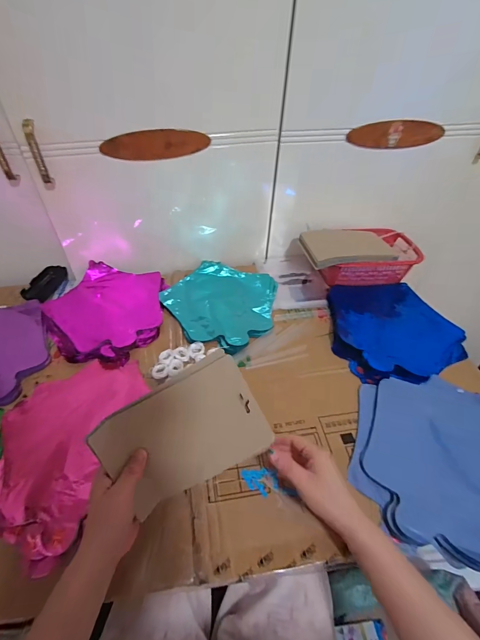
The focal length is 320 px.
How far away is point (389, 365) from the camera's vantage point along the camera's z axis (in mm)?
559

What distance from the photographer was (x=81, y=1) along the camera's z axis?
465mm

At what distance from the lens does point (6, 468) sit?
0.42 meters

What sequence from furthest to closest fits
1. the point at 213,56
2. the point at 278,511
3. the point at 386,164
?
1. the point at 386,164
2. the point at 213,56
3. the point at 278,511

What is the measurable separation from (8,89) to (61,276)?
0.36m

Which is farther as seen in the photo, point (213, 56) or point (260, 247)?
point (260, 247)

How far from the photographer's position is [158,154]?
567mm

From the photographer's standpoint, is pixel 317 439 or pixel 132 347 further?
pixel 132 347

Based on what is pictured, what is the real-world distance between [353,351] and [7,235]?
1.13 meters

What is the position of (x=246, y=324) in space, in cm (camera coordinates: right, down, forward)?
(1.0, 0.7, 61.7)

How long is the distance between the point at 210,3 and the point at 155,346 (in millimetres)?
603

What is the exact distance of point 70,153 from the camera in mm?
546

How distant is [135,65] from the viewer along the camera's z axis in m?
0.54

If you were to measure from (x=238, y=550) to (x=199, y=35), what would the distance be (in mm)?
799

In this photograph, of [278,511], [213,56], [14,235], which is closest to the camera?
[278,511]

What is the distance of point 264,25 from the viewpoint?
0.56m

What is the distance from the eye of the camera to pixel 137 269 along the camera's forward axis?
0.73m

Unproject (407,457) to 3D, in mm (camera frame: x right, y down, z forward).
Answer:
(236, 192, 479)

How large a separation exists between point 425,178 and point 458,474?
57.2cm

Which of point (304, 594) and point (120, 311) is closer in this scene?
point (304, 594)

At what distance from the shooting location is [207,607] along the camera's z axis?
53.0cm

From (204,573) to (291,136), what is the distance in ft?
2.31

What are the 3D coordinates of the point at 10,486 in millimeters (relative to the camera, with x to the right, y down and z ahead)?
(-297, 214, 410)
